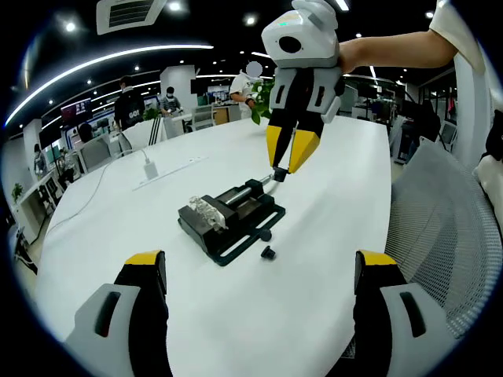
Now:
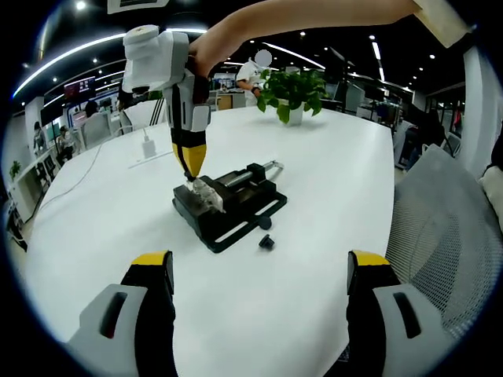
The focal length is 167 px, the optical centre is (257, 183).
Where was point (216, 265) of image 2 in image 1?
[222, 278]
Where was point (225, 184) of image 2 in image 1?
[225, 201]
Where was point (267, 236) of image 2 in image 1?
[268, 247]
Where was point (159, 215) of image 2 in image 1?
[166, 235]
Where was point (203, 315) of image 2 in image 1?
[213, 323]
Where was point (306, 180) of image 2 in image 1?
[303, 189]
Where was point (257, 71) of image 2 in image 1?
[249, 82]
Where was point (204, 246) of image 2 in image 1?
[211, 260]
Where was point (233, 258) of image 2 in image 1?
[238, 269]
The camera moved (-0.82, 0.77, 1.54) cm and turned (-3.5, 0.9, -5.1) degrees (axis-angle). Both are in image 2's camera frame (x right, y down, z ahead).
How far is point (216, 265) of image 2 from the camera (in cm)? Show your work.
Match in image 1: (222, 278)
Lens distortion: too large to triangulate
Depth ≈ 17.2 cm
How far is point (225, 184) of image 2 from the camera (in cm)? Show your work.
Match in image 1: (225, 201)
Lens distortion: small
Corrected for the turn = (225, 201) rotated by (3.5, -0.9, 5.1) degrees = (221, 188)
Parallax in x = 221 − 225 = -4 px, too small to triangulate
Depth ≈ 24.9 cm
